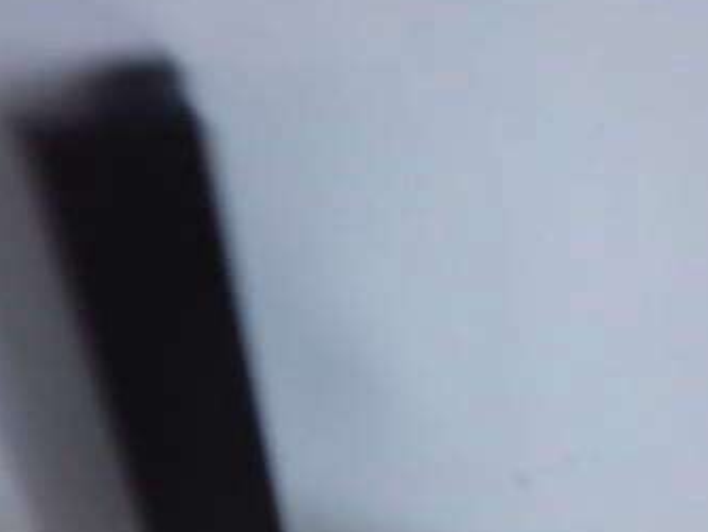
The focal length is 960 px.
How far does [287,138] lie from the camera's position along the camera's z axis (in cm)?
9.2

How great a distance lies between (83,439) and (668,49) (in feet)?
0.246

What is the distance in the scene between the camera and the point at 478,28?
87 millimetres

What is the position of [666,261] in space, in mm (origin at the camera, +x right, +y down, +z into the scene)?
(33, 0, 100)

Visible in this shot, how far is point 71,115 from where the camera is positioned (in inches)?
3.57

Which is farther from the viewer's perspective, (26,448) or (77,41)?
(26,448)

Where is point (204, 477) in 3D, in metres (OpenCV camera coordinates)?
(-0.018, 0.025, 0.114)

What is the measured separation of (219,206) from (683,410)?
59 millimetres

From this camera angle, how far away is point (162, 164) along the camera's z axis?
93 millimetres

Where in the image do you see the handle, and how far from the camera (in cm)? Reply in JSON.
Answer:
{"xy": [177, 435], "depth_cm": 11.1}

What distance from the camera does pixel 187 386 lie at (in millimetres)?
107

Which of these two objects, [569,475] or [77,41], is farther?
[569,475]

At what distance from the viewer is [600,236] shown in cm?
9.9

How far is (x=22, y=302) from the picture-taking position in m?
0.101

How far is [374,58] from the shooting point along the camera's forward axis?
0.290 feet

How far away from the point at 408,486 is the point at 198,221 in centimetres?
4.3
